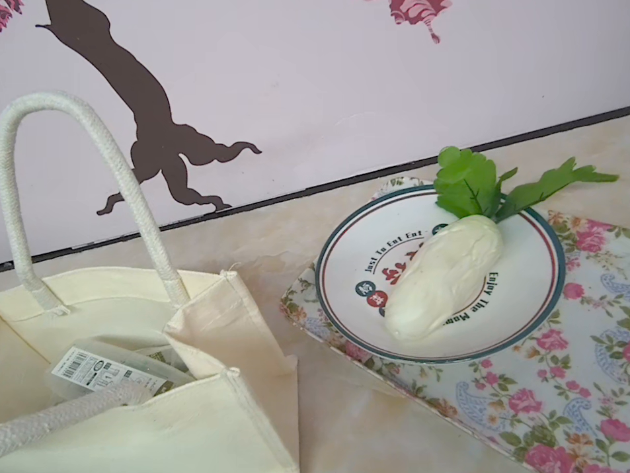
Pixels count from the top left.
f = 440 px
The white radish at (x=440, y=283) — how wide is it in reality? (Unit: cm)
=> ~5.6 cm
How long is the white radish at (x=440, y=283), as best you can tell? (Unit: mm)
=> ~124 mm
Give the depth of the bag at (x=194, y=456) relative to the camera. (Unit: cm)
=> ~27.3 cm
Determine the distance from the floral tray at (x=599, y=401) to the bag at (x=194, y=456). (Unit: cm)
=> ~27.0 cm
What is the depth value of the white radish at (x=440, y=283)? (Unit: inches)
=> ~13.4 in
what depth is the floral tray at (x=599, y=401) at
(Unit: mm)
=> ~297 mm
